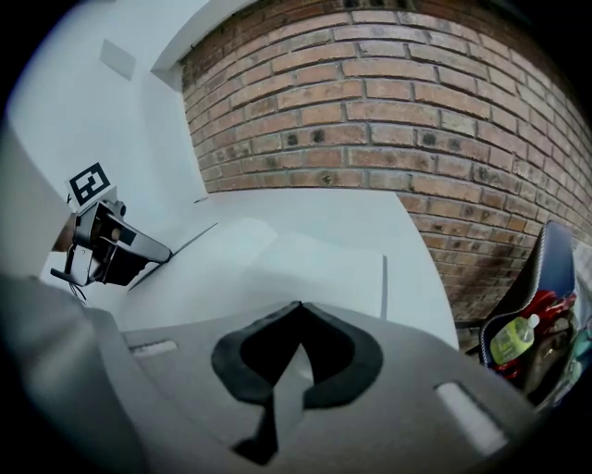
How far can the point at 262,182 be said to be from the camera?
0.491m

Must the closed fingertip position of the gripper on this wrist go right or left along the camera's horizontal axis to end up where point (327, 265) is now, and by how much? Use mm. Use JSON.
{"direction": "right", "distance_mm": 42}

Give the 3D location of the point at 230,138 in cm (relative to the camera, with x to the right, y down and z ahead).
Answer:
(-24.6, -35.3, 43.3)

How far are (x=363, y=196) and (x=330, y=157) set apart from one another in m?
0.146

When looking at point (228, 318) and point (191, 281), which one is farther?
point (191, 281)

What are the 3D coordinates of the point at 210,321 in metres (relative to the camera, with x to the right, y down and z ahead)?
(-0.089, 0.090, 0.116)

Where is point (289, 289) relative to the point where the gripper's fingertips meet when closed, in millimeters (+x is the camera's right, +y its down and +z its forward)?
(-1, 3, 29)

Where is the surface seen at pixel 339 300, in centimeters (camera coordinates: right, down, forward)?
(3.8, 6.1, 11.8)

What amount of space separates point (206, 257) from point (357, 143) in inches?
16.58

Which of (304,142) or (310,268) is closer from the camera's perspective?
(310,268)

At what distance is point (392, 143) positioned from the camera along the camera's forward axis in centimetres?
27.9

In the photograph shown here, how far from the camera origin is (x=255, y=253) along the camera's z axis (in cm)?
19.0

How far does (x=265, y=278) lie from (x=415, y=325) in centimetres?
15.4

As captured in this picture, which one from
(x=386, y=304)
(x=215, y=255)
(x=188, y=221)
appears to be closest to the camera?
(x=386, y=304)

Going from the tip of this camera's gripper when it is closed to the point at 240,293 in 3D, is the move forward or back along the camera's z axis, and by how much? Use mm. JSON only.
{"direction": "forward", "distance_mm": 29}

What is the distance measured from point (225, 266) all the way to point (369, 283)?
174 millimetres

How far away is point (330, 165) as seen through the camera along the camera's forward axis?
1.225 feet

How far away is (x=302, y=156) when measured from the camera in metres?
0.389

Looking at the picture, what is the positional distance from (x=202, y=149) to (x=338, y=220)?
2.201 ft

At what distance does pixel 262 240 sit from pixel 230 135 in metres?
0.468

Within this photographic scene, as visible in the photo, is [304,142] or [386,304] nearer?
[386,304]

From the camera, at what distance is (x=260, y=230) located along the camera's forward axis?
9.46 inches

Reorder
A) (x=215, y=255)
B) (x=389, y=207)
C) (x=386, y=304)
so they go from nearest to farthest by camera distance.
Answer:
(x=386, y=304), (x=215, y=255), (x=389, y=207)

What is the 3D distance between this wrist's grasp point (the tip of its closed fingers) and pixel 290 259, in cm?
6.8

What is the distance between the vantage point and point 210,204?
1.472 ft

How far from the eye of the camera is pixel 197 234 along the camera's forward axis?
0.844ft

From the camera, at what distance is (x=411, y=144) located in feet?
0.853
